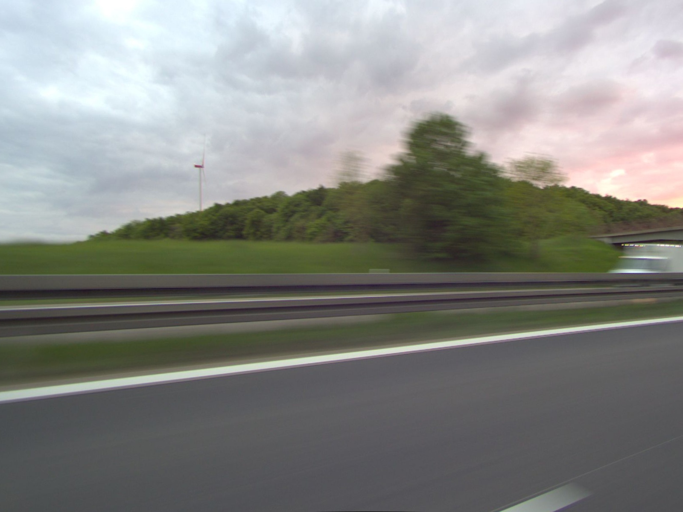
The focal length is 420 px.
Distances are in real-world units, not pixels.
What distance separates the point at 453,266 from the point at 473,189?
18.7 ft

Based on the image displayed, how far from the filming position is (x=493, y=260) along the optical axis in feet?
113

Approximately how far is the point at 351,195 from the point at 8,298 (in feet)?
81.8

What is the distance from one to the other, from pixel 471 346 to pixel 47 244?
2447cm

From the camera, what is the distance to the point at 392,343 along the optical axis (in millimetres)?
7155

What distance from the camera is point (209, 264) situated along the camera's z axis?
24.1 m

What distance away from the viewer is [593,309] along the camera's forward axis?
11.2 meters

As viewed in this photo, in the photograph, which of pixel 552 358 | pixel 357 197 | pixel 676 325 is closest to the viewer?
pixel 552 358

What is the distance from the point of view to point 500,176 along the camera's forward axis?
106 feet

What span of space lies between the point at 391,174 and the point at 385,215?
4.23 m

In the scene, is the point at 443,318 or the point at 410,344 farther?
the point at 443,318

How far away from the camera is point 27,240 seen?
23.2 metres

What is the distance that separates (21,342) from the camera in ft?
21.3

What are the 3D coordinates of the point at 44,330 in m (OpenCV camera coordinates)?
(-3.62, 0.88, 5.41)

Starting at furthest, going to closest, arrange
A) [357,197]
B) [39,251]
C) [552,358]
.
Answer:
[357,197], [39,251], [552,358]

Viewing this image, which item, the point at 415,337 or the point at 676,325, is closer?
the point at 415,337

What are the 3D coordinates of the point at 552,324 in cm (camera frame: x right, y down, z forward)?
(482, 151, 928)

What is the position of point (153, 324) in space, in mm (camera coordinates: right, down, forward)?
(-2567, 903, 5963)

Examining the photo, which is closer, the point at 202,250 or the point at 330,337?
the point at 330,337

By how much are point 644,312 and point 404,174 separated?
68.2 feet

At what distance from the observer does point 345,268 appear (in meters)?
27.6

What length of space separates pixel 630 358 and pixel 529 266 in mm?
31531

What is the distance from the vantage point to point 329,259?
28.2 metres
